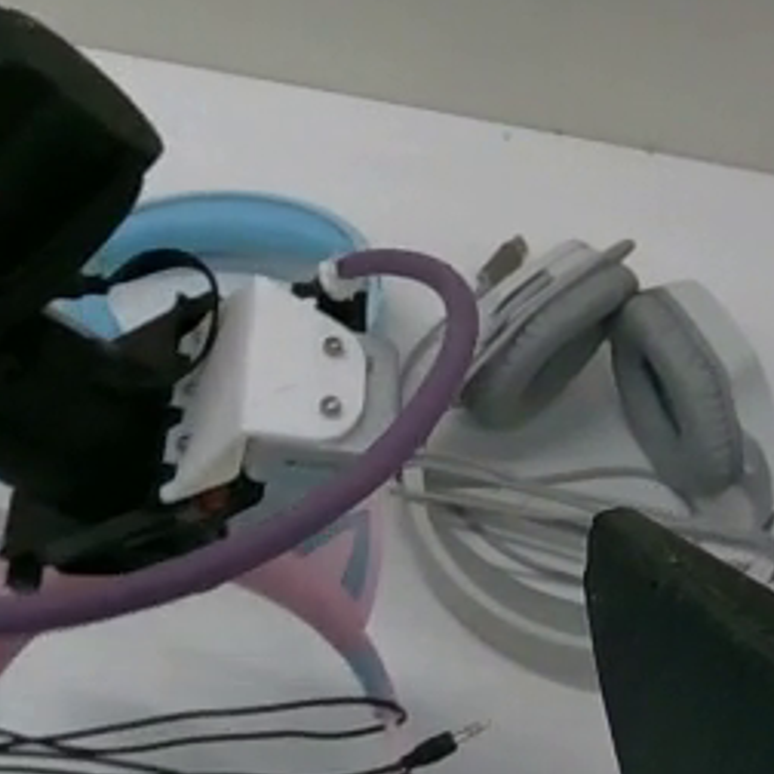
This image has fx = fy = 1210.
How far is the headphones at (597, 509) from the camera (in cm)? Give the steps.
True size ~ 21.0 cm
Endpoints: (539, 672), (679, 285)
Apparent size = sqrt((679 - 539)**2 + (672 - 285)**2) = 412 px
Distance from the camera = focal length * true size / apparent size = 1210 * 21.0 / 412 = 61.7 cm
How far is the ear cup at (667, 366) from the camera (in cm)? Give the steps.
True size ~ 10.7 cm
Endpoints: (643, 293), (709, 491)
Apparent size = sqrt((709 - 643)**2 + (491 - 293)**2) = 209 px
Distance from the camera = focal length * true size / apparent size = 1210 * 10.7 / 209 = 61.9 cm
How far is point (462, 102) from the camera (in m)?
0.831
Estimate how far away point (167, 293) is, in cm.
73.6
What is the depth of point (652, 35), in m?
0.751
